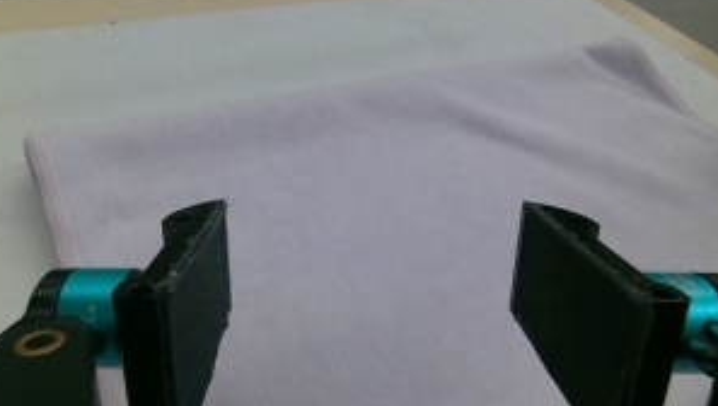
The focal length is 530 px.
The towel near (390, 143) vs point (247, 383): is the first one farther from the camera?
yes
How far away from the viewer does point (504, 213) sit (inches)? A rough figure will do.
10 inches
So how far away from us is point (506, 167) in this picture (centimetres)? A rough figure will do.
27 centimetres
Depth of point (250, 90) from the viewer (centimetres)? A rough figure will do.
27 centimetres
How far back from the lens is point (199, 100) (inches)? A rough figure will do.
10 inches
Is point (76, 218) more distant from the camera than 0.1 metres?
yes
